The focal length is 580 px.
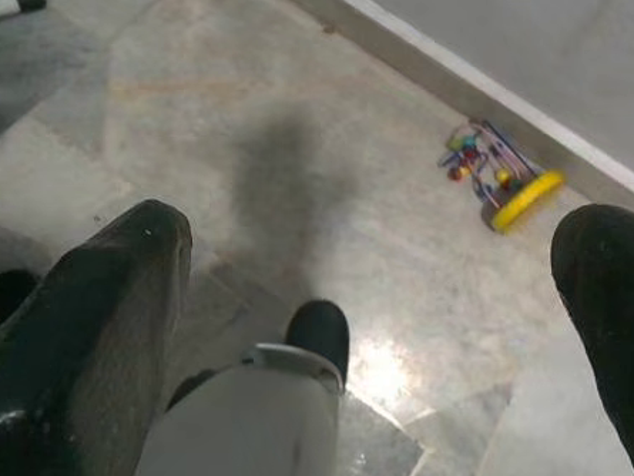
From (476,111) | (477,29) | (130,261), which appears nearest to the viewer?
(130,261)

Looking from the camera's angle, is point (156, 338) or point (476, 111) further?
point (476, 111)

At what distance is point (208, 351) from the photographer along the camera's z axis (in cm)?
64.9

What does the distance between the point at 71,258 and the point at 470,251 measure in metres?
0.602

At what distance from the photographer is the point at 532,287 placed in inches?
25.08

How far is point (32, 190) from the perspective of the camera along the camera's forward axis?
67.6 cm

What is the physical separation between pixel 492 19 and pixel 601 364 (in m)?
0.447

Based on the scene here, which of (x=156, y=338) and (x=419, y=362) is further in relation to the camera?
(x=419, y=362)

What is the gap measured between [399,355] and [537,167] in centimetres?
25.6

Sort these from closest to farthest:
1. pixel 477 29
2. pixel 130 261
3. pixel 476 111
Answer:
pixel 130 261 → pixel 477 29 → pixel 476 111

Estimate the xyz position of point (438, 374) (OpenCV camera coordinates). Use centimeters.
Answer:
(13.1, 14.6, 63.6)

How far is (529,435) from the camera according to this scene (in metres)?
0.628

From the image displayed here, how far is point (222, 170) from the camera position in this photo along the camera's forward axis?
667mm

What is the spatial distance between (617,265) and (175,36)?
0.685 meters

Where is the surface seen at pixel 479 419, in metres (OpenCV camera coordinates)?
(0.173, 0.193, 0.631)

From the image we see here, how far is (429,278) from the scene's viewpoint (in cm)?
64.4

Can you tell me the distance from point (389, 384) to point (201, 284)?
234 mm

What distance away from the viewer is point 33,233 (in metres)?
0.672

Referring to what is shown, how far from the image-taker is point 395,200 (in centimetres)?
65.2

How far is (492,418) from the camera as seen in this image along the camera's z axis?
630mm

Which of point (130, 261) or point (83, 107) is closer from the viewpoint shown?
point (130, 261)

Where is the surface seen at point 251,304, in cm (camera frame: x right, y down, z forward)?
(-7.2, 7.2, 65.1)

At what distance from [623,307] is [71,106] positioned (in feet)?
2.328
